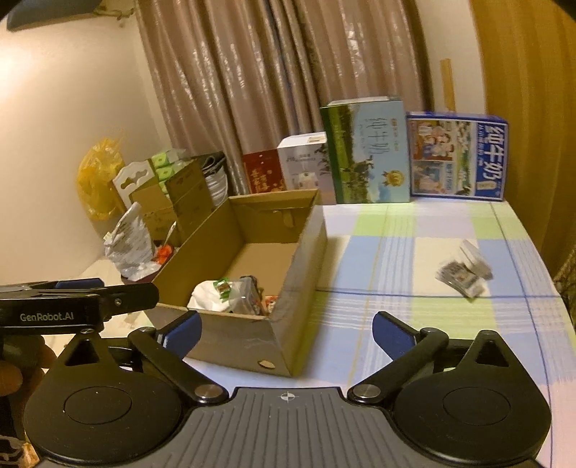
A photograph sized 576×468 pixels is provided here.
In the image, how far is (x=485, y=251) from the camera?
44.3 centimetres

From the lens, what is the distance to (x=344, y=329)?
1.298ft

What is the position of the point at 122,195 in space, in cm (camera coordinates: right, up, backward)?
(-92.2, 30.5, -129.5)

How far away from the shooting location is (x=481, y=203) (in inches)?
22.73

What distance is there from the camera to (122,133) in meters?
1.520

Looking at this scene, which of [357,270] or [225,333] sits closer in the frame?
[225,333]

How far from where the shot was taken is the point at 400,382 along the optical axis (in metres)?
0.061

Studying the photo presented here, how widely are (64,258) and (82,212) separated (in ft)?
1.019

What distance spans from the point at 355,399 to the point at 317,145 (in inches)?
25.94

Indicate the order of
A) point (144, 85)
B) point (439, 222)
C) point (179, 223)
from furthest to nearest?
point (144, 85)
point (179, 223)
point (439, 222)

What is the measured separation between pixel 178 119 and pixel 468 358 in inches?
85.22

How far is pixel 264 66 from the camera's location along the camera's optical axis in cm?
132.6

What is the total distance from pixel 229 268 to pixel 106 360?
532 millimetres

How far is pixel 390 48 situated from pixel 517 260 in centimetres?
133.4

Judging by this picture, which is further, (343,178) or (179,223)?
(179,223)

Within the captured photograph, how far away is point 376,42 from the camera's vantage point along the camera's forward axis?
1.097m

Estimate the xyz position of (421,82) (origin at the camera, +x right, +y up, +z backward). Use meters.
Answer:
(0.732, 0.910, -1.129)

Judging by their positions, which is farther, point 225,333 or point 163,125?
point 163,125

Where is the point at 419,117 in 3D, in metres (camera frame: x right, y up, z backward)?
(0.326, 0.324, -0.548)

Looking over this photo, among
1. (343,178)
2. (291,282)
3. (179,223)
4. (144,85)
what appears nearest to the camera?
(291,282)

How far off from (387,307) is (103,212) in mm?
1606

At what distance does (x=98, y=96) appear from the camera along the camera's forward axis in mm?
1256

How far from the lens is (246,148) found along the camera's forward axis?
1690 mm
